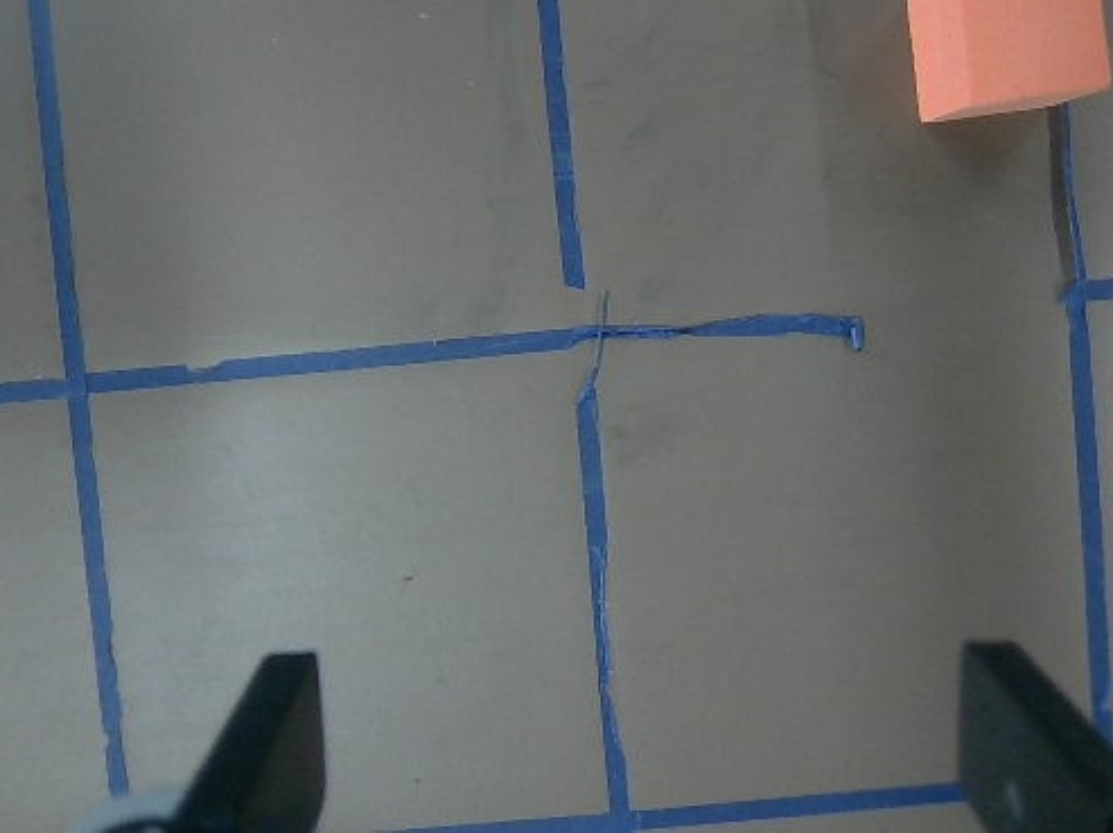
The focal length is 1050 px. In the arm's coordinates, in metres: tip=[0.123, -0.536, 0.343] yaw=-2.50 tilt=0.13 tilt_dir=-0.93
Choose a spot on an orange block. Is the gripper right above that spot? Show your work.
Orange block: pixel (1010, 32)
Where the gripper would land: (589, 434)
Offset right in the image ≈ 0.178 m
Offset up in the image ≈ 0.170 m
Image right, in the arm's axes = (cos(yaw), sin(yaw)) = (cos(-2.50), sin(-2.50)) = (-0.801, -0.598)
Image up, in the arm's axes = (-sin(yaw), cos(yaw)) = (0.598, -0.801)
Move = offset right * image right + offset up * image up = 0.178 * (-0.801, -0.598) + 0.170 * (0.598, -0.801) = (-0.041, -0.243) m
New position = tip + move = (0.123, -0.536) + (-0.041, -0.243) = (0.082, -0.779) m
Length of the move = sqrt((-0.041)^2 + (-0.243)^2) = 0.246 m
Lined up (within 0.02 m)? 0.246 >= 0.02, so no
